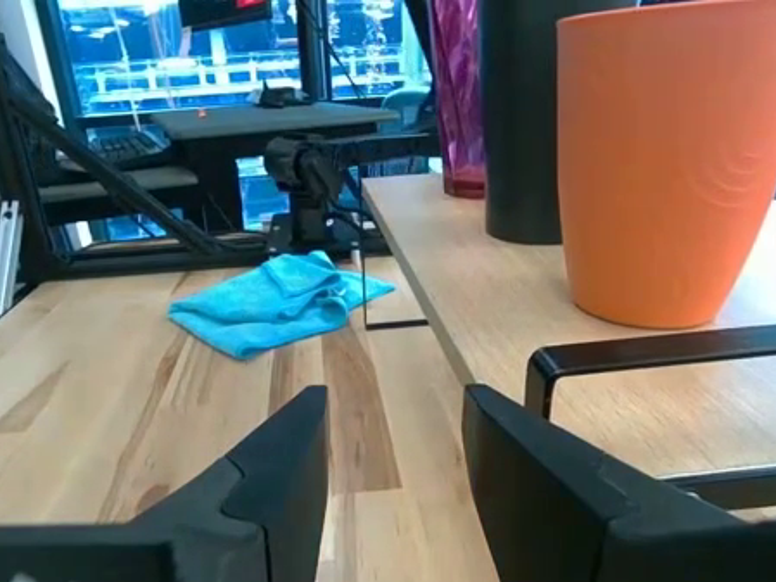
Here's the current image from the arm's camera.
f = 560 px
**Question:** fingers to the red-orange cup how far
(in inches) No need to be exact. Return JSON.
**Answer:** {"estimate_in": 5}

